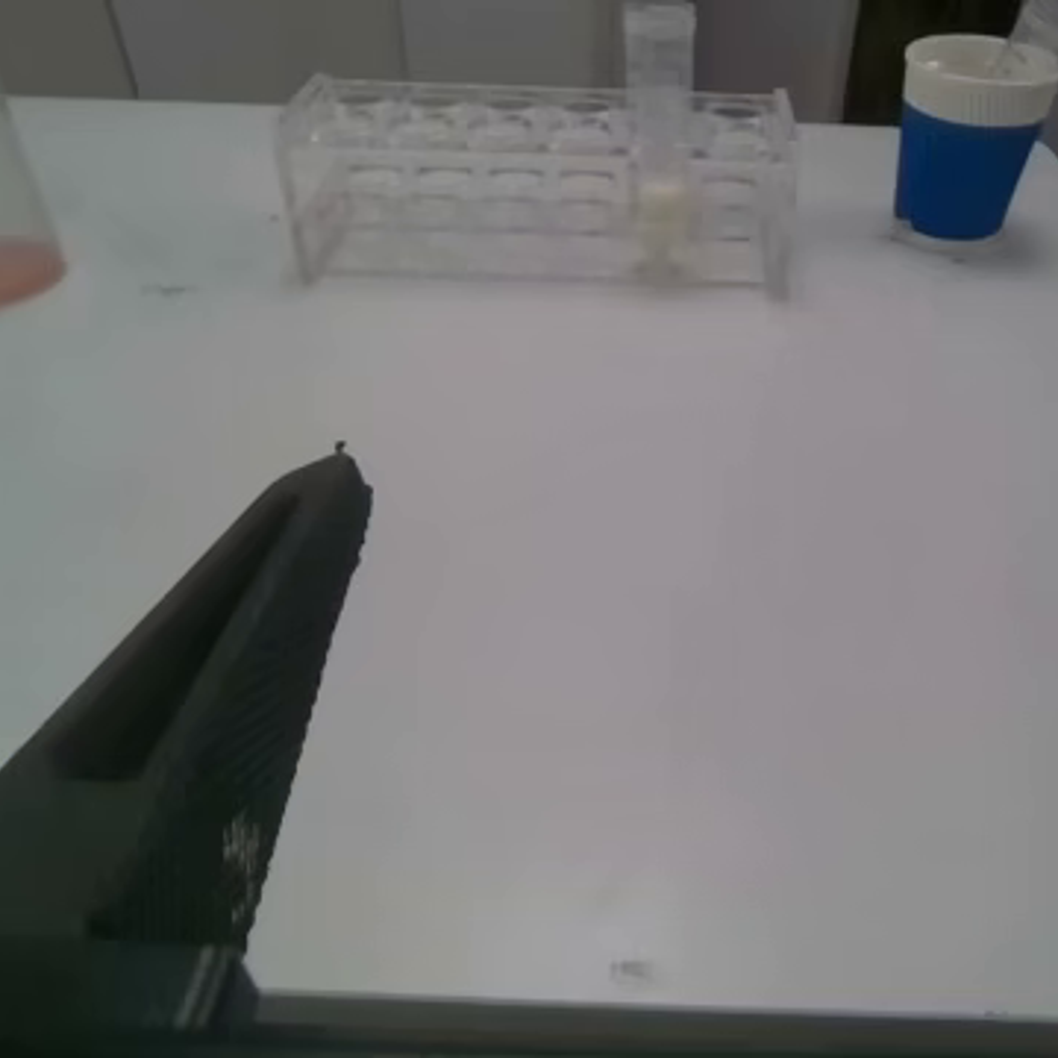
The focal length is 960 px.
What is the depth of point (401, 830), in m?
0.246
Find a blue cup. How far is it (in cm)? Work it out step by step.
Location: (980, 92)
Edge pixels: (903, 134), (1032, 144)
Size in the image = sqrt((1032 - 903)**2 + (144 - 134)**2) = 129 px
Actual size ~ 6.3 cm
Depth = focal length * actual size / size in the image = 960 * 6.3 / 129 = 46.9 cm
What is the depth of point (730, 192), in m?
0.463
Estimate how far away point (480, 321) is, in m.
0.439
